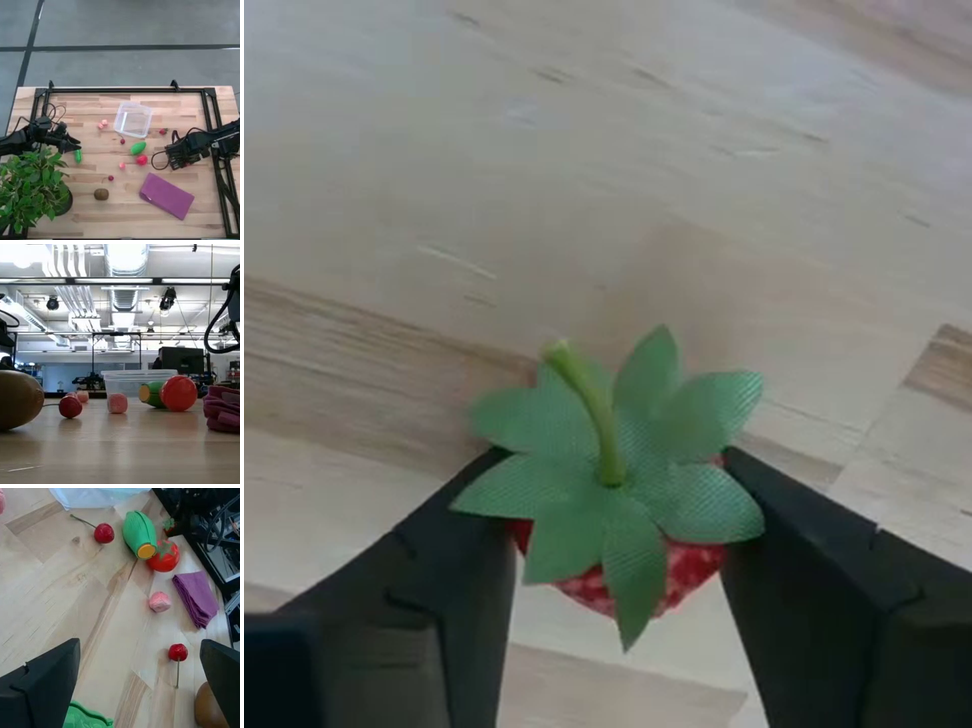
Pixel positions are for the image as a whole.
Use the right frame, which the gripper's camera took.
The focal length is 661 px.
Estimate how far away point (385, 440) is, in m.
0.104
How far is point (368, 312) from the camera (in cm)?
9.4
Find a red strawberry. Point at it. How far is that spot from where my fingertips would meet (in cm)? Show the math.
Where the fingertips would meet: pixel (632, 475), depth ≈ 10.9 cm
Red strawberry: pixel (611, 496), depth ≈ 8.9 cm
Forward = object depth - fingertip depth = 8.9 - 10.9 = -2.0 cm
Right of the fingertips ≈ -0.5 cm
Down from the fingertips ≈ -0.1 cm
Distance = sqrt(forward^2 + right^2 + down^2) = sqrt((-2.0)^2 + (-0.5)^2 + (-0.1)^2) = 2.1 cm
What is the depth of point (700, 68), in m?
0.083
